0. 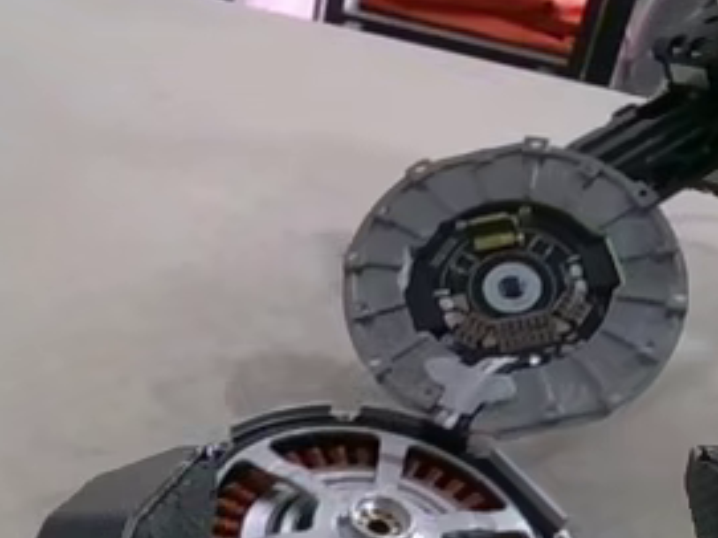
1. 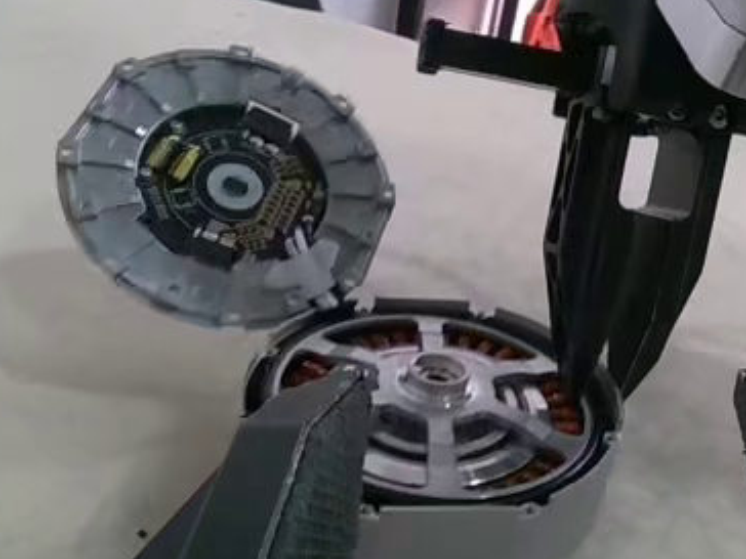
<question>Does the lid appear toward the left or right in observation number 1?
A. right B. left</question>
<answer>B</answer>
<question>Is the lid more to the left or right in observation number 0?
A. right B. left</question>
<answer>A</answer>
